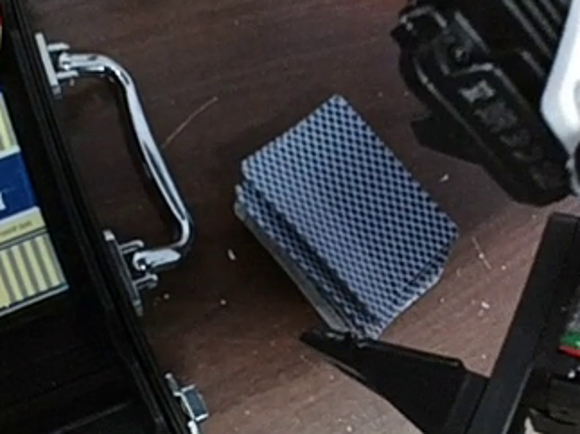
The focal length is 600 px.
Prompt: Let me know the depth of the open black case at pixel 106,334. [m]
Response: 0.217 m

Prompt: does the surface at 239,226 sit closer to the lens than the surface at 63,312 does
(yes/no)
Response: no

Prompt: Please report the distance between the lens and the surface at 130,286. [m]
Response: 0.221 m

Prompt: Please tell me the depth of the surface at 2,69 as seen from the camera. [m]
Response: 0.233 m

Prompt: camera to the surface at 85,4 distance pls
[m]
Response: 0.281 m

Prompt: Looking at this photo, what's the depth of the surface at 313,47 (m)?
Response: 0.311 m

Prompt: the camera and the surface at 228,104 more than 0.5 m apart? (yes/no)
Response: no

